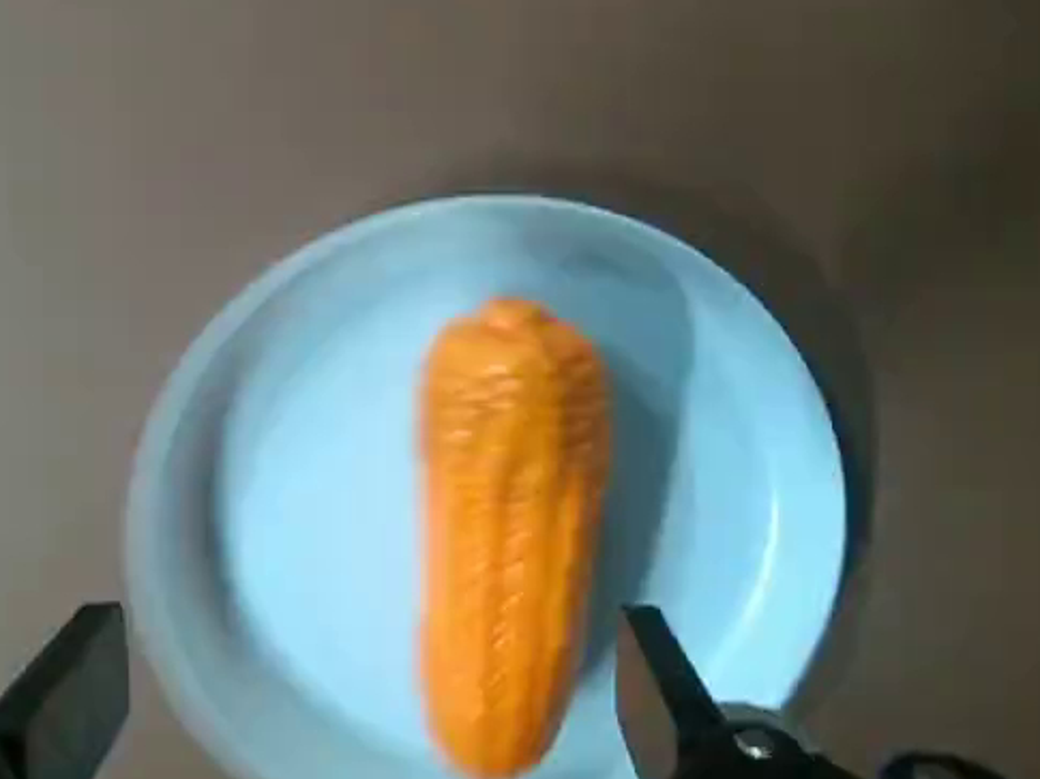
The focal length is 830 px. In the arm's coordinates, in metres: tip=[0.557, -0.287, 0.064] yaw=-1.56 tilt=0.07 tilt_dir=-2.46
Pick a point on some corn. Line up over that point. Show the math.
Corn: pixel (511, 533)
Going straight down, the gripper lands at: (380, 487)
Offset right in the image ≈ 0.029 m
Offset up in the image ≈ 0.005 m (measured in the arm's xy plane; from this camera angle, the point appears below the landing spot)
Image right, in the arm's axes = (cos(yaw), sin(yaw)) = (cos(-1.56), sin(-1.56)) = (0.011, -1.000)
Image up, in the arm's axes = (-sin(yaw), cos(yaw)) = (1.000, 0.011)
Move = offset right × image right + offset up × image up = 0.029 × (0.011, -1.000) + 0.005 × (1.000, 0.011) = (0.005, -0.029) m
Goal = tip + move = (0.557, -0.287) + (0.005, -0.029) = (0.562, -0.316) m
Length of the move = √(0.005² + (-0.029)²) = 0.029 m
Lined up before the move (within 0.02 m)? 0.029 ≥ 0.02, so no
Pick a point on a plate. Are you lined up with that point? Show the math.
Plate: pixel (743, 468)
Going straight down, the gripper lands at: (380, 487)
Offset right in the image ≈ 0.096 m
Offset up in the image ≈ 0.004 m
Image right, in the arm's axes = (cos(yaw), sin(yaw)) = (cos(-1.56), sin(-1.56)) = (0.011, -1.000)
Image up, in the arm's axes = (-sin(yaw), cos(yaw)) = (1.000, 0.011)
Move = offset right × image right + offset up × image up = 0.096 × (0.011, -1.000) + 0.004 × (1.000, 0.011) = (0.005, -0.096) m
Goal = tip + move = (0.557, -0.287) + (0.005, -0.096) = (0.562, -0.383) m
Length of the move = √(0.005² + (-0.096)²) = 0.096 m
Lined up (within 0.02 m)? 0.096 ≥ 0.02, so no
